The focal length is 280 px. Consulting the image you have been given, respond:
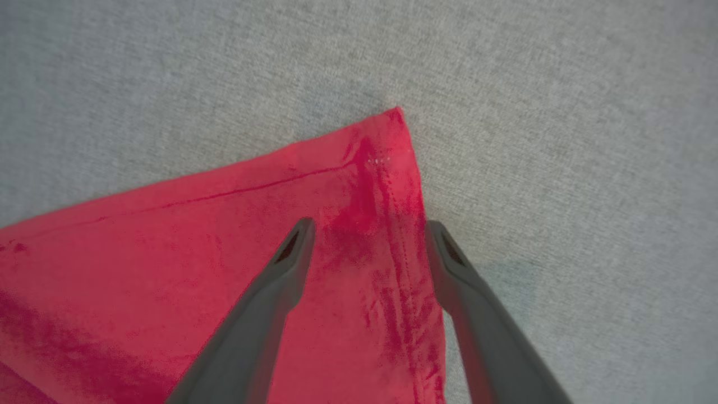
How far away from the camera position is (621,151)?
0.388 feet

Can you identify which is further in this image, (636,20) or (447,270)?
(636,20)

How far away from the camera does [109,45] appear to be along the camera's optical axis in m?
0.101

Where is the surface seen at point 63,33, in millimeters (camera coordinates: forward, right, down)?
(100, -116, -66)

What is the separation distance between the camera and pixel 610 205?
0.123 m

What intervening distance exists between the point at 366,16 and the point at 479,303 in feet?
0.350

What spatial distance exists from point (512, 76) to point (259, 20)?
102 millimetres

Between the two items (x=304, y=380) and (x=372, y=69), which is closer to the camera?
(x=372, y=69)

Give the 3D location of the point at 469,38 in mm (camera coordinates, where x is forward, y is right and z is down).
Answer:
(107, 44, -64)

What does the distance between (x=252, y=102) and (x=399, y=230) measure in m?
0.080

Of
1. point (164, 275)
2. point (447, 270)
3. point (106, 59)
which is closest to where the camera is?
point (447, 270)

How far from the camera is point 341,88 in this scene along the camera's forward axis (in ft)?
0.354

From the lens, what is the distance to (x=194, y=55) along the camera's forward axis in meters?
0.103

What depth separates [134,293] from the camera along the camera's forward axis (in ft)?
0.411

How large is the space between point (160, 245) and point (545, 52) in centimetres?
18.5

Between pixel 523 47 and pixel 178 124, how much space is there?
0.142 meters

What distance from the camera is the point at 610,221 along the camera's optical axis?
0.124 meters

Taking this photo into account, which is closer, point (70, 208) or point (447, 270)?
point (447, 270)

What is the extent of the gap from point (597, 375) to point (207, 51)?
24.7 cm

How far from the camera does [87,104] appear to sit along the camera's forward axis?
105mm

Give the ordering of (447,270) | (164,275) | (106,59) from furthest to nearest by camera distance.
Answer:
(164,275), (106,59), (447,270)

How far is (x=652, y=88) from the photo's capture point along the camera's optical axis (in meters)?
0.114

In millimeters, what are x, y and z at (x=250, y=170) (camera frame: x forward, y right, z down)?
(114, -45, -13)
